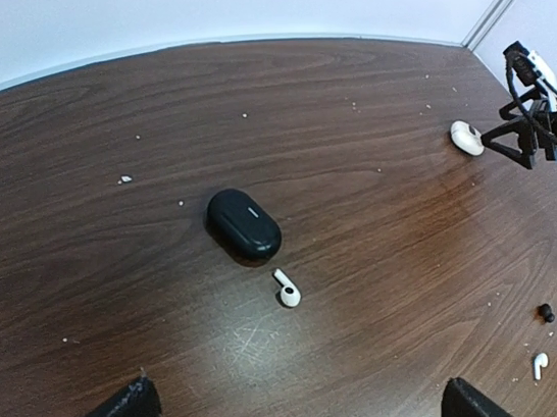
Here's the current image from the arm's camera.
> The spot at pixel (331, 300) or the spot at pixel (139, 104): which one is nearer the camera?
The spot at pixel (331, 300).
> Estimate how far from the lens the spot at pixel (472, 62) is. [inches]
24.1 in.
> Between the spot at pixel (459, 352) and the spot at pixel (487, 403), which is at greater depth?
The spot at pixel (459, 352).
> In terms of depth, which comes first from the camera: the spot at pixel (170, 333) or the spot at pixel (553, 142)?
The spot at pixel (170, 333).
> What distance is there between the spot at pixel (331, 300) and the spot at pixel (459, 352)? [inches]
5.6 in.
